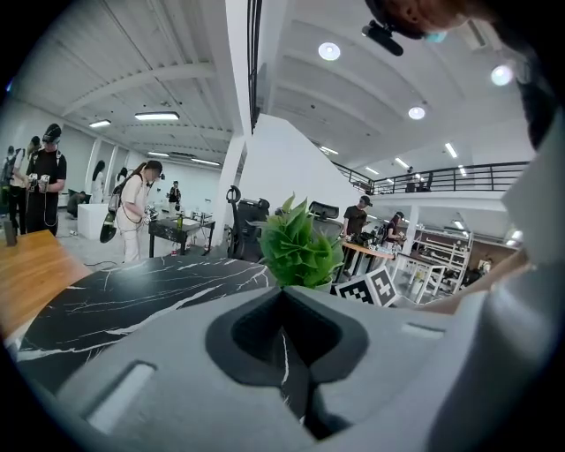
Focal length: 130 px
**Question:** the depth at the spot at column 307, row 167, in m? Format: JSON
**Answer:** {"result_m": 3.60}

**Question:** Based on this photo, what's the distance between the spot at column 307, row 167 and the spot at column 396, row 204, in m? Format: JSON
**Answer:** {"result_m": 4.09}

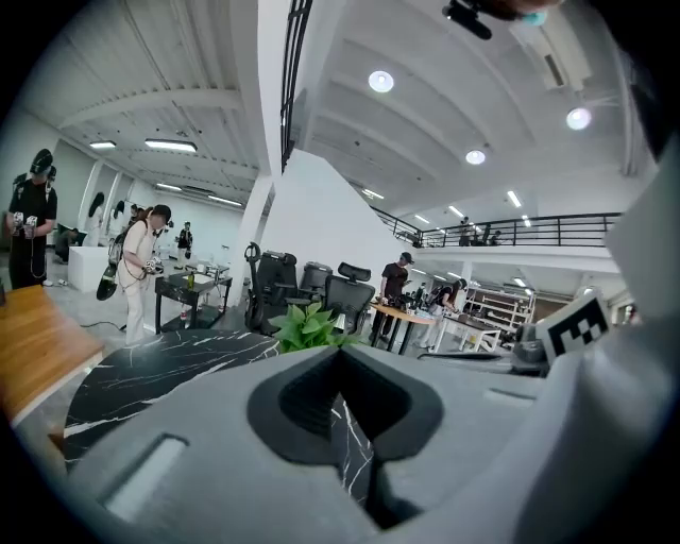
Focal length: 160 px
**Question:** the depth at the spot at column 434, row 174, in m? Format: JSON
**Answer:** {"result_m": 5.38}

**Question:** Based on this photo, what's the distance between the spot at column 320, row 126 and the spot at column 362, row 207, in m? Format: JSON
**Answer:** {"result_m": 3.62}

